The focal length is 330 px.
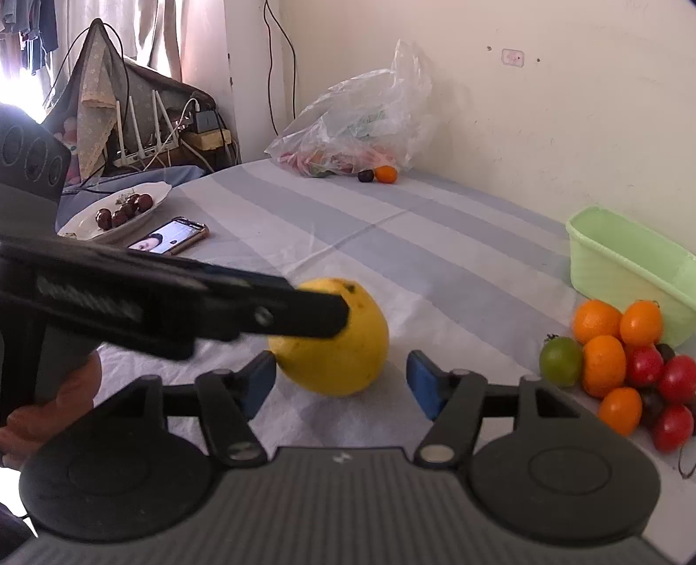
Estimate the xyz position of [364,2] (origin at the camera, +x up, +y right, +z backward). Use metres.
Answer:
(0.497, 0.033, -0.423)

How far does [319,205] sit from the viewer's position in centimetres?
38.1

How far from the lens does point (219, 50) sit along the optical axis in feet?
1.879

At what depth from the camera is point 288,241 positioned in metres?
0.309

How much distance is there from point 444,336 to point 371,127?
361mm

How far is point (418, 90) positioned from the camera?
0.431 metres

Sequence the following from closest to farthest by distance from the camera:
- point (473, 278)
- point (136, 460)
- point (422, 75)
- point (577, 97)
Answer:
point (136, 460), point (473, 278), point (577, 97), point (422, 75)

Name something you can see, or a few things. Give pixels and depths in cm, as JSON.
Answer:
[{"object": "plate", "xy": [86, 223], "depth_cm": 38.2}]

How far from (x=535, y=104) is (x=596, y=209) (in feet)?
0.533

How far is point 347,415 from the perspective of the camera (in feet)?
0.519

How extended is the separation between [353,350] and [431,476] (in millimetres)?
92

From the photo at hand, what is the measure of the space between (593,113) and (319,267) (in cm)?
37.6

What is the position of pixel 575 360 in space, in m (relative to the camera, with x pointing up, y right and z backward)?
(-0.043, 0.125, -0.145)

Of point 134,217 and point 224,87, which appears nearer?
point 134,217

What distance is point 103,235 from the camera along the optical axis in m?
0.326

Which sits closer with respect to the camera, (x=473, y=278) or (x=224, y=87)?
(x=473, y=278)

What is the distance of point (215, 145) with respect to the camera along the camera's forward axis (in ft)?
2.044

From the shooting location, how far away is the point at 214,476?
4.6cm
